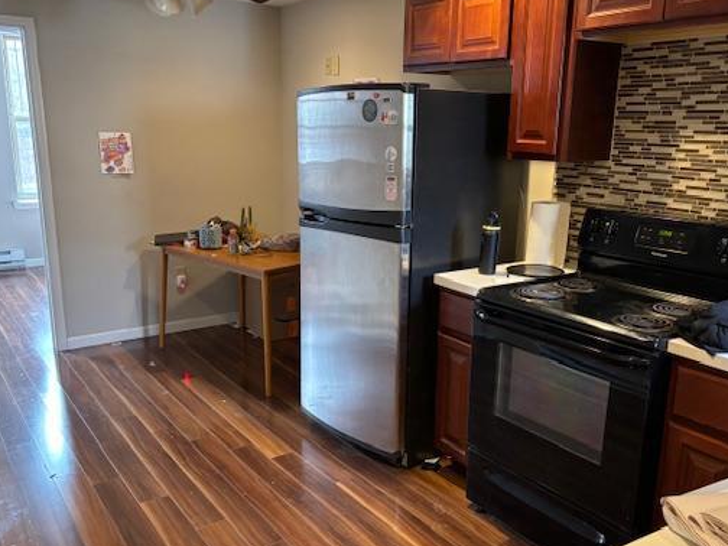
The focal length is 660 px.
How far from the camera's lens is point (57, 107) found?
13.6 ft

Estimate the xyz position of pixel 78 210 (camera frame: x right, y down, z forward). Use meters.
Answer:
(-1.87, -0.41, 4.33)

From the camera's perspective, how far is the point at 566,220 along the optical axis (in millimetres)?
2758

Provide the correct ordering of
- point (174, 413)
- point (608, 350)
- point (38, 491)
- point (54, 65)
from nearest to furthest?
point (608, 350) < point (38, 491) < point (174, 413) < point (54, 65)

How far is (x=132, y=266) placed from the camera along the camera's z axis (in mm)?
4600

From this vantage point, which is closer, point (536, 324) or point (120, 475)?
point (536, 324)

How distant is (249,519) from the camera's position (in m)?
2.50

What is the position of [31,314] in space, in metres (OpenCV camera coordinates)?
(-2.71, 0.34, 5.35)

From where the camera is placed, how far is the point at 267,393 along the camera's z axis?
3.67m

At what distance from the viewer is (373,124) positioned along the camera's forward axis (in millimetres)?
2652

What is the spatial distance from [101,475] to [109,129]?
8.01 feet

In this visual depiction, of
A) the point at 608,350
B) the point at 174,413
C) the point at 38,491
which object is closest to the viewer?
the point at 608,350

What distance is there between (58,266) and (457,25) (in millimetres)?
2992

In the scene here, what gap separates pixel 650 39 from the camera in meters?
2.46

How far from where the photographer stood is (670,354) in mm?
1884

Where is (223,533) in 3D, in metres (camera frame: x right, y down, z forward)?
(-0.52, 0.97, 2.40)

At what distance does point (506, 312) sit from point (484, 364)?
9.3 inches

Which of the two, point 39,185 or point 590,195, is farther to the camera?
point 39,185

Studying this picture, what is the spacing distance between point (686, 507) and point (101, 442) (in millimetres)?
2829

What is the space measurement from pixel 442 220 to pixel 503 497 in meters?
1.12

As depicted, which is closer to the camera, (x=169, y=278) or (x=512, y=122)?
(x=512, y=122)

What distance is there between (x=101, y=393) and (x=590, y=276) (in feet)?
8.84

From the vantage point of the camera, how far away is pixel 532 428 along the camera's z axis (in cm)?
224
